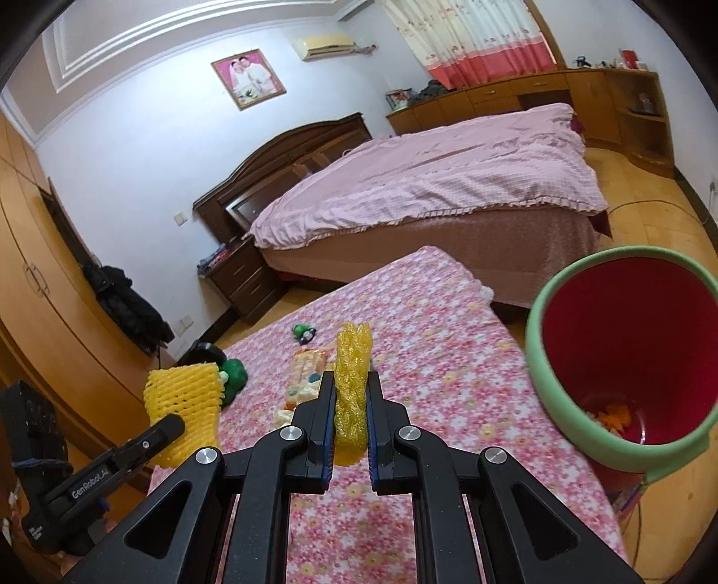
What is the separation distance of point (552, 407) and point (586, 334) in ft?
0.61

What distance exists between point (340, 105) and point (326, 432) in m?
3.33

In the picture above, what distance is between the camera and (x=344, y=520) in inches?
7.10

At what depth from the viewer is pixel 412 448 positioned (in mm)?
69

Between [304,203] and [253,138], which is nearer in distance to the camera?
[304,203]

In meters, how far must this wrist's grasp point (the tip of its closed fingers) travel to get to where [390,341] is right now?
0.20

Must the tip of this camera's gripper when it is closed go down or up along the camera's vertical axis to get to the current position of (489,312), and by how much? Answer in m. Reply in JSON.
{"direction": "up", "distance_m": 0.031}

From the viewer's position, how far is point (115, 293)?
116.6 centimetres

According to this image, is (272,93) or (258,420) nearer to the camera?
(258,420)

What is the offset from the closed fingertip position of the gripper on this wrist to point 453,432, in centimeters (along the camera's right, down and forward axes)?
(8.1, 6.6, 7.1)

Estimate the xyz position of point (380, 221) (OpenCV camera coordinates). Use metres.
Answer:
(0.101, -0.318, 0.997)

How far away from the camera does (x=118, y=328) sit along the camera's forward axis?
3.702 feet

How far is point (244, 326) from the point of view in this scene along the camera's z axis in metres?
2.00

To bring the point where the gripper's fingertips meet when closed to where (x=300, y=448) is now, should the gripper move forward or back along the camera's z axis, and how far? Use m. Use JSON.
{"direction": "back", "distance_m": 0.056}

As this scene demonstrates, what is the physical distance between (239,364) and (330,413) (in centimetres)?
39.6

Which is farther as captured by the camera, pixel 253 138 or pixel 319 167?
pixel 319 167

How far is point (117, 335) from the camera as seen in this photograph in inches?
41.17

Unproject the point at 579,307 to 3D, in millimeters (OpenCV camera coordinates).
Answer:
(265, 0, 245)

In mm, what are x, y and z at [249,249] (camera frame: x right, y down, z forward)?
(-725, -410, 1831)

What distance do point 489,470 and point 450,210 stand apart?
81.6 centimetres

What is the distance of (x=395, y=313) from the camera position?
356 mm

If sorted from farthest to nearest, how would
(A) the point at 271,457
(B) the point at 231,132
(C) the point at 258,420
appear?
(B) the point at 231,132 > (C) the point at 258,420 > (A) the point at 271,457

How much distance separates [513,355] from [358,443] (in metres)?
0.20

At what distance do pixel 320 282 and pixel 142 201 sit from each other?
5.064 ft

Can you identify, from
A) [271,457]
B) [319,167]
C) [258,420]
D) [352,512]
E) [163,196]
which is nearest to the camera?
[271,457]

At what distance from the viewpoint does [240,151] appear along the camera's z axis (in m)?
1.97

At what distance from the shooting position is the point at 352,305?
424 mm
